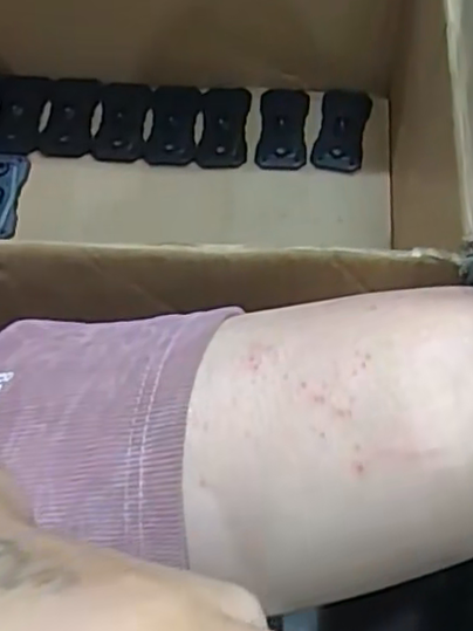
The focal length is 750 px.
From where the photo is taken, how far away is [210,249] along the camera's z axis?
457 millimetres

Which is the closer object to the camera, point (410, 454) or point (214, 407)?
point (410, 454)

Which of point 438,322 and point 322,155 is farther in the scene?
point 322,155

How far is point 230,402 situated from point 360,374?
5.1 cm

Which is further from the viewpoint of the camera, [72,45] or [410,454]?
[72,45]

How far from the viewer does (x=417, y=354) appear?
0.272 meters

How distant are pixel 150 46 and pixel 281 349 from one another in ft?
2.168

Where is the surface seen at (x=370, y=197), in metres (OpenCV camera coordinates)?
(0.160, -0.141, 0.872)

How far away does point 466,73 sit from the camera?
0.489 meters

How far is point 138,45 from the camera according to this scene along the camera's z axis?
86.0cm

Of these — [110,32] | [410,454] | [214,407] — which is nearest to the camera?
[410,454]

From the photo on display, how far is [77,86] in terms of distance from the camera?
0.956m

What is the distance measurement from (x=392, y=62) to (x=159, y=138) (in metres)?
0.292

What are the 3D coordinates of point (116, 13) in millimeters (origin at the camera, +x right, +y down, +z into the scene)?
(-136, -338, 820)

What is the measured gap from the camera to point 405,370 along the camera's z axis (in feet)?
0.890

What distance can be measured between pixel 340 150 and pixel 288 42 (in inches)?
5.60

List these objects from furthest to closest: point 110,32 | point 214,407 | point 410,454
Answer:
1. point 110,32
2. point 214,407
3. point 410,454

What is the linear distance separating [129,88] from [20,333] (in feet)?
2.105

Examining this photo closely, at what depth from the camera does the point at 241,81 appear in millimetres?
906

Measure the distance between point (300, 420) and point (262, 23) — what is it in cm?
62.2

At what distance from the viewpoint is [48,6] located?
833 mm

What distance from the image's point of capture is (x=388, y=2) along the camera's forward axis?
0.728 meters

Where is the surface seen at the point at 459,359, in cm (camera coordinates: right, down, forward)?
(8.1, 1.6, 26.8)
